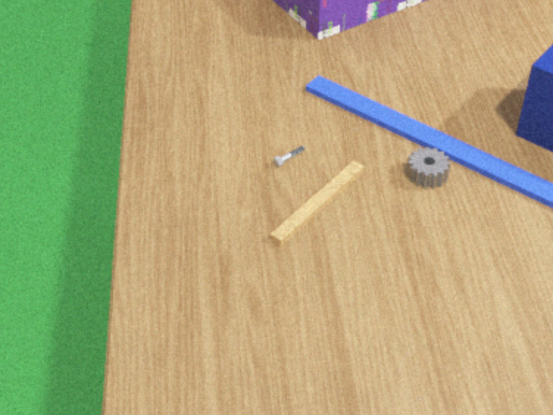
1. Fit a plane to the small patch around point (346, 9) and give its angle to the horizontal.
90°
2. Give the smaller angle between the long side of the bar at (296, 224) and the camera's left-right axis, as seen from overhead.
50°
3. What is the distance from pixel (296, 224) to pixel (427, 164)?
10.2 centimetres
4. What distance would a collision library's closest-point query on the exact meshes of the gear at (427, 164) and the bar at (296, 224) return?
2.8 centimetres
